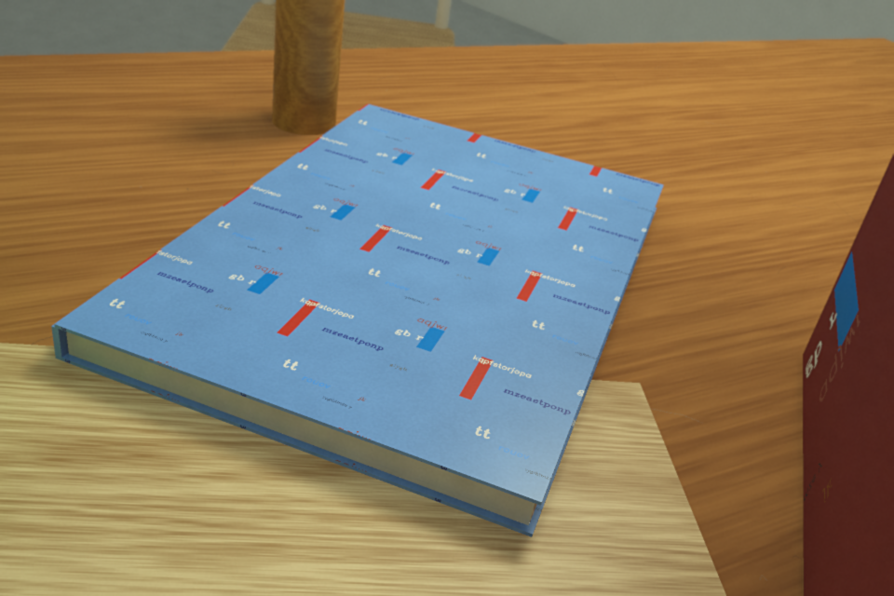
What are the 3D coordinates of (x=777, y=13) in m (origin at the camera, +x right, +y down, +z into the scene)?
(1.117, -0.962, 2.959)

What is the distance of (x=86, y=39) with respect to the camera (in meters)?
2.859

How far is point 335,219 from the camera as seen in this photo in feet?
0.914

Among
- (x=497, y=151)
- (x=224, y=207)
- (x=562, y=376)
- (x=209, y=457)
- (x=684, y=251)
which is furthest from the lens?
(x=497, y=151)

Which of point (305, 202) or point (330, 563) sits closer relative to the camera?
point (330, 563)

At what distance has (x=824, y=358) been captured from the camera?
9.39 inches

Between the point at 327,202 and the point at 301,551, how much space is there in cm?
13.6

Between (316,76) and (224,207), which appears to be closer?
(224,207)

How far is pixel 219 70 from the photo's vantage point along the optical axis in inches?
15.95

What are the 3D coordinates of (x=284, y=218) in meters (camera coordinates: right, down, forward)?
(-0.051, -0.025, 0.275)

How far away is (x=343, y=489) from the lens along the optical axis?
7.78 inches

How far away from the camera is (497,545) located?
19.0cm

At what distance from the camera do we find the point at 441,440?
199 mm

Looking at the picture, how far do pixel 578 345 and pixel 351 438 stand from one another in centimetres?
7.2

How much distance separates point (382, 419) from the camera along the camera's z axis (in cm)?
20.2

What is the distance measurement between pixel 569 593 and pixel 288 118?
236mm

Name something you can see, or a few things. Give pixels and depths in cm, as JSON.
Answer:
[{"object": "book", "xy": [389, 308], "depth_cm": 24.1}]

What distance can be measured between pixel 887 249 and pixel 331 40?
0.219 metres
